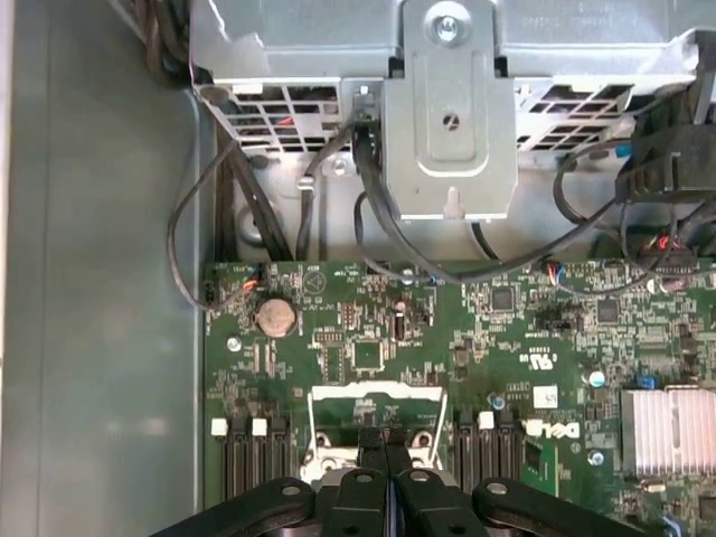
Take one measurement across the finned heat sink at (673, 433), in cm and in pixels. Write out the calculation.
Actual size ≈ 4.2 cm
Endpoints: (672, 391), (674, 472)
Apparent size = √((674 - 672)² + (472 - 391)²) = 81 px
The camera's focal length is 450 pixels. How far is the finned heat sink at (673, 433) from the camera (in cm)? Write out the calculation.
Depth = focal length × actual size / apparent size = 450 × 4.2 / 81 = 23.3 cm
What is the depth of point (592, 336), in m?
0.24
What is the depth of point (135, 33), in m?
0.17
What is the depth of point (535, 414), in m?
0.24
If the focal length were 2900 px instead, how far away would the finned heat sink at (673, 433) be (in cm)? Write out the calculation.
Depth = focal length × actual size / apparent size = 2900 × 4.2 / 81 = 150.4 cm
